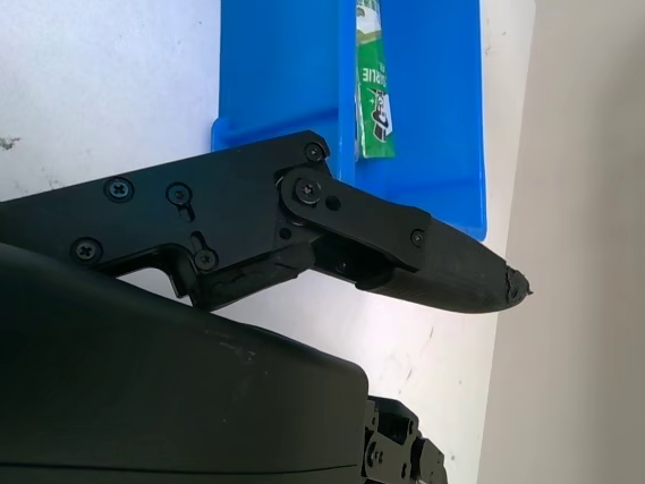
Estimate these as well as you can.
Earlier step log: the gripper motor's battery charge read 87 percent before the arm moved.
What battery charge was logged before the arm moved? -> 87 percent
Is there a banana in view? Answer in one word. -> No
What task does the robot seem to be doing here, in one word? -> Picking
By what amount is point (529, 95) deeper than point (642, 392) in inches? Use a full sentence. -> Point (529, 95) sits deeper in the scene than point (642, 392), by 6.6 in.
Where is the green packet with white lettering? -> It is in the blue plastic container.
